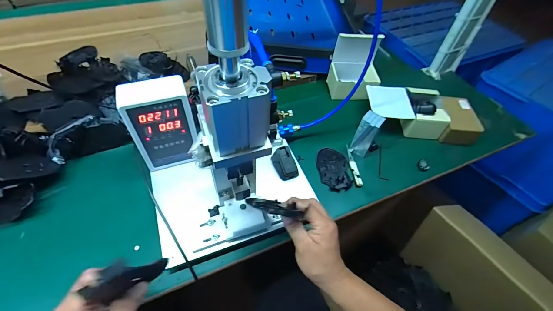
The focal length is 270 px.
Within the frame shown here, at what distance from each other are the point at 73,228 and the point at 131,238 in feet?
0.382

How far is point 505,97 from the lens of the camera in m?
1.000

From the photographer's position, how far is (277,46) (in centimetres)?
75.3

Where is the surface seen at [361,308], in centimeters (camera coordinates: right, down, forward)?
(12.6, 22.8, 40.4)

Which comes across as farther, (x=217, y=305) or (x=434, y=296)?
(x=217, y=305)

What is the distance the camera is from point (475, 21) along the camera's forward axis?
2.511 feet

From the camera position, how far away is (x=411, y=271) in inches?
36.95

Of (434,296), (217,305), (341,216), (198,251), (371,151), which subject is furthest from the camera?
(217,305)

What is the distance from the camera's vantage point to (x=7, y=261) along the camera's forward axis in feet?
1.522

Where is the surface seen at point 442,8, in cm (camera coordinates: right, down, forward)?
(79.0, -69.9, 129.0)

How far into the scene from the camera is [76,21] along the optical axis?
936 millimetres

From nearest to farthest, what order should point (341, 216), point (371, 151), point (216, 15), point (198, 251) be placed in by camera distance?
point (216, 15) → point (198, 251) → point (341, 216) → point (371, 151)

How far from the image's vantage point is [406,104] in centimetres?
67.8

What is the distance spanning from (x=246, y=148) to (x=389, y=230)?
81.4 cm

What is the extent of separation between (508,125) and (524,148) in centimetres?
40.7

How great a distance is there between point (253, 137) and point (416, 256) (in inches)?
39.82

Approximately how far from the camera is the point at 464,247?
0.832m

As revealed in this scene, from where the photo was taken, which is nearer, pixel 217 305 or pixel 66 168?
pixel 66 168

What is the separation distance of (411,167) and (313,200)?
33.2 cm

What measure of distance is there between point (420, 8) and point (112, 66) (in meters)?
1.331

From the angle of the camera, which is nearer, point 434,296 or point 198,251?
point 198,251

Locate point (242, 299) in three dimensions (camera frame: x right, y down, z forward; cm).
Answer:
(-12.8, 53.8, 101.4)

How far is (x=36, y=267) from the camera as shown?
0.470 metres
